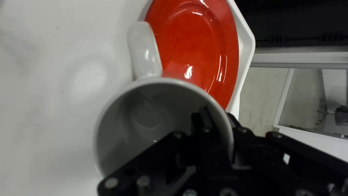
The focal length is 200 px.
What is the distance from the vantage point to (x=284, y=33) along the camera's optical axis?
1383mm

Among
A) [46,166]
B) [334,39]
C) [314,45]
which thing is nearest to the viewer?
[46,166]

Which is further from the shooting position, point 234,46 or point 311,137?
point 311,137

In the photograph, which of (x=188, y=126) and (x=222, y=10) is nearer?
(x=188, y=126)

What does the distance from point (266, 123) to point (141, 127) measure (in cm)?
297.0

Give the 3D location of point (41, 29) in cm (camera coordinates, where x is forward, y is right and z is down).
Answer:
(19.0, -12.7, -6.6)

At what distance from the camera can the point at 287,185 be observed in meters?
0.076

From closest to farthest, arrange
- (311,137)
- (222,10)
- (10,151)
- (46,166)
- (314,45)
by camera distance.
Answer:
1. (10,151)
2. (46,166)
3. (222,10)
4. (314,45)
5. (311,137)

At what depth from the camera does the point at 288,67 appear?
64.88 inches

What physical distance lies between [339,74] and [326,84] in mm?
329

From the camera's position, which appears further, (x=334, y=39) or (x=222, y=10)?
(x=334, y=39)

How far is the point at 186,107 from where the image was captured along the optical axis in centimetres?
18.8

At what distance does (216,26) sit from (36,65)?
11.45 inches

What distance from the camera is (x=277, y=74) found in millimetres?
2863

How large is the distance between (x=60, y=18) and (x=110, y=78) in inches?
3.16

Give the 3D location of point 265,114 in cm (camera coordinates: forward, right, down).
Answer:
(276.0, 125.9, 22.1)

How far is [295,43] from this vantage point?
1.422m

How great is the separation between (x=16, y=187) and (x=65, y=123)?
0.236 ft

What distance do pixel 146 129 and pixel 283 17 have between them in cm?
139.2

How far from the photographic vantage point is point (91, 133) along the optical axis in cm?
23.6

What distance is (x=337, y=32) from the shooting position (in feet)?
3.960

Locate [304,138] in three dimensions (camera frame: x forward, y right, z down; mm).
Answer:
(3084, 2010, 617)

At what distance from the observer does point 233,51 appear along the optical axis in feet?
1.318
